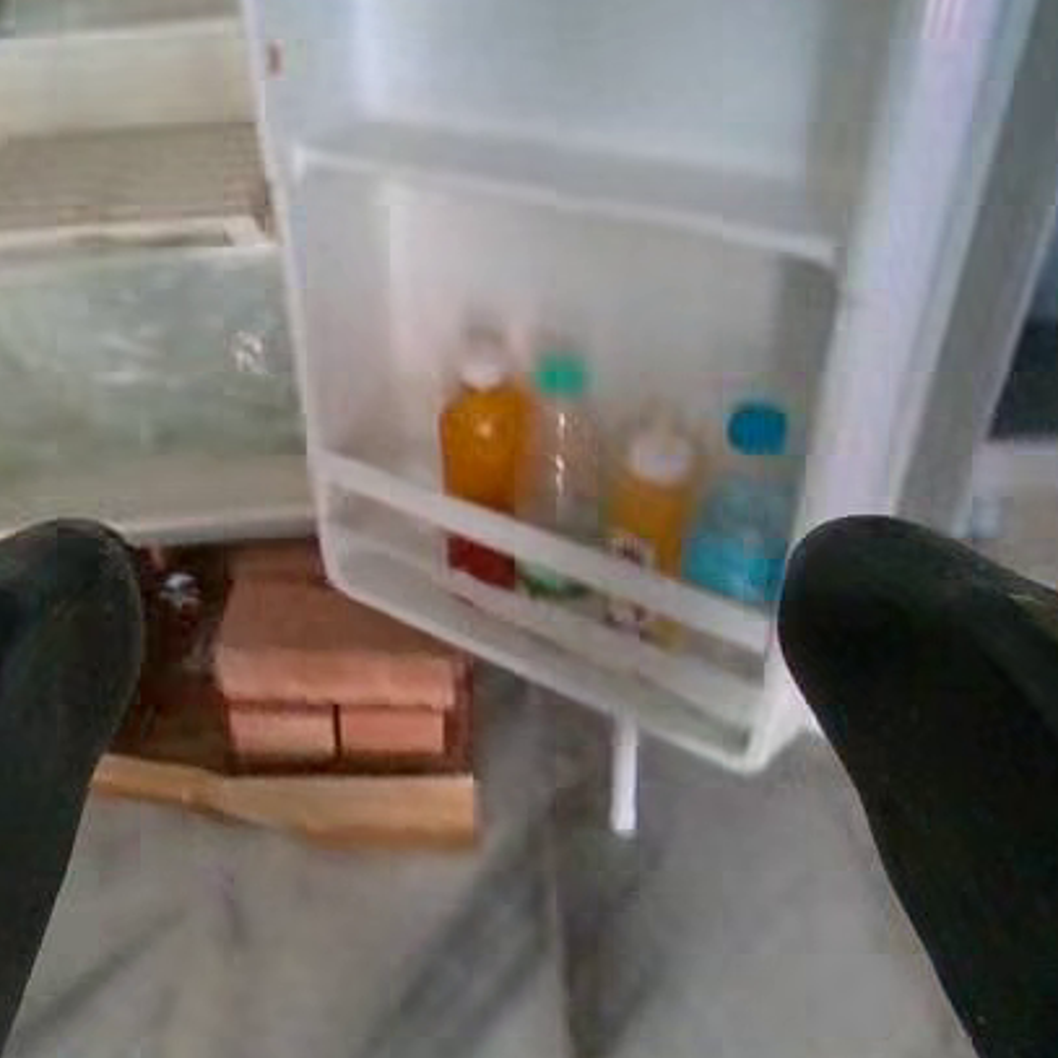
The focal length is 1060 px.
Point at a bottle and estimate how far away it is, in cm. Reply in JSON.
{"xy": [739, 534], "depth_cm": 57.3}
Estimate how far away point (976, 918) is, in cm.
7.6
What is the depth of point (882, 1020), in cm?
79.5
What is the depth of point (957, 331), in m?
0.496
